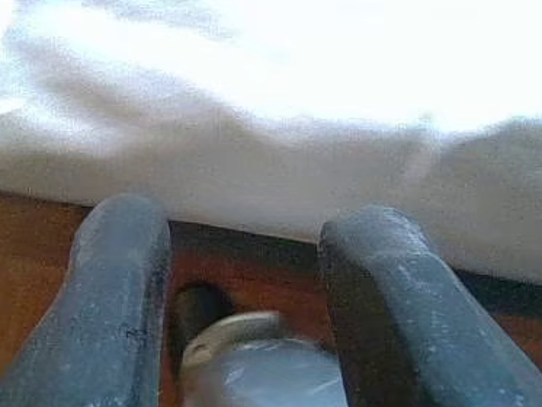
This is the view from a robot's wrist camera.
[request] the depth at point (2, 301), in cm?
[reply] 64.5
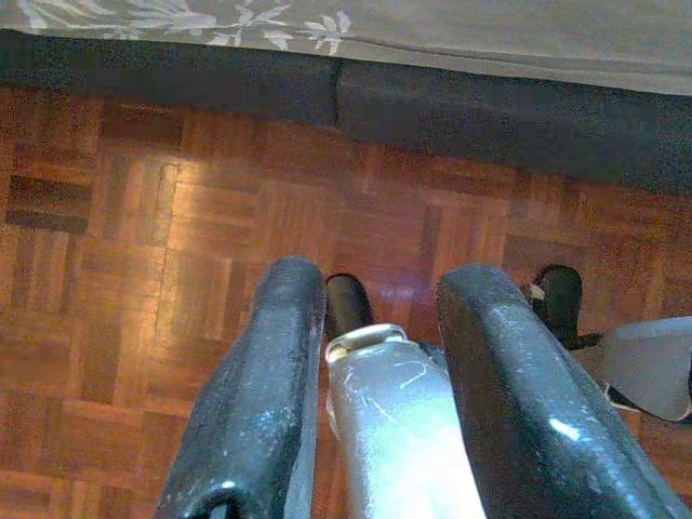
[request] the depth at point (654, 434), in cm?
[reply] 67.1
